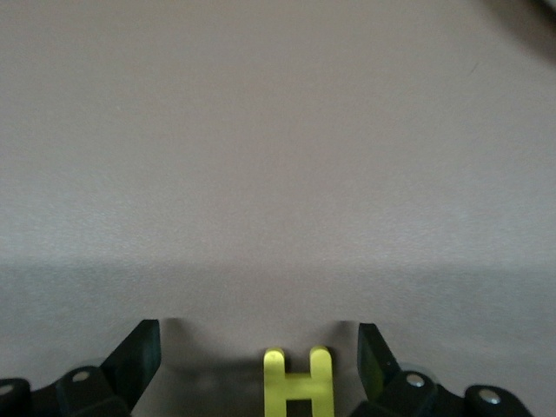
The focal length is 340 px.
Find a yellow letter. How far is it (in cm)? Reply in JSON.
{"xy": [282, 387], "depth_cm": 14.3}
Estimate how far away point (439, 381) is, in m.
0.15
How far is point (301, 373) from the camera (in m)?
0.15
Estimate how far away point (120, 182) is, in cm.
16.4
